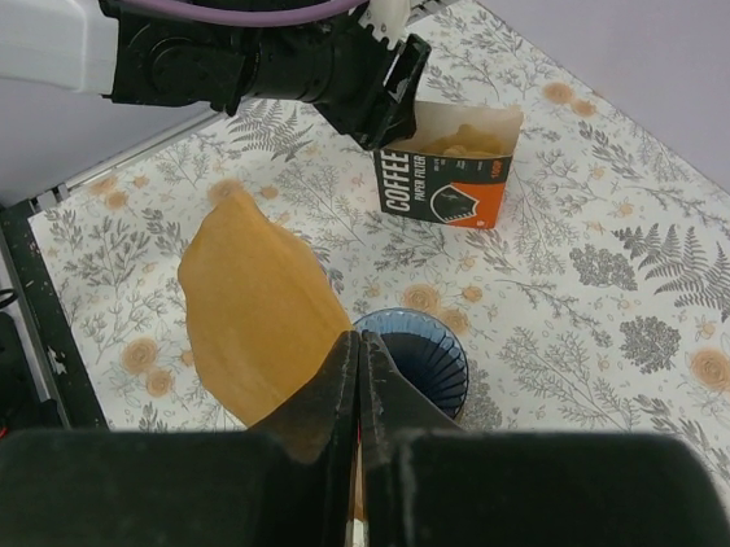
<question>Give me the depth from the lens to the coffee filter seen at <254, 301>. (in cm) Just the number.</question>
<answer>16.5</answer>
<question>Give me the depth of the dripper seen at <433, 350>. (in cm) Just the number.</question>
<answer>37.1</answer>
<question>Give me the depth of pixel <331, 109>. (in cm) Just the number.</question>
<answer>42.7</answer>
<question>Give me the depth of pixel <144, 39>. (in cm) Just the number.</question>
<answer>28.4</answer>
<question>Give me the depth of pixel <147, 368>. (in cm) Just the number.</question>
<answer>52.6</answer>
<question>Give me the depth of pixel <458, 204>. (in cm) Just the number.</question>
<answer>54.0</answer>
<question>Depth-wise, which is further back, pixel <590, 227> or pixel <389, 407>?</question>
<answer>pixel <590, 227></answer>
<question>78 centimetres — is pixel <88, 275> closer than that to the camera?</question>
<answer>Yes.</answer>
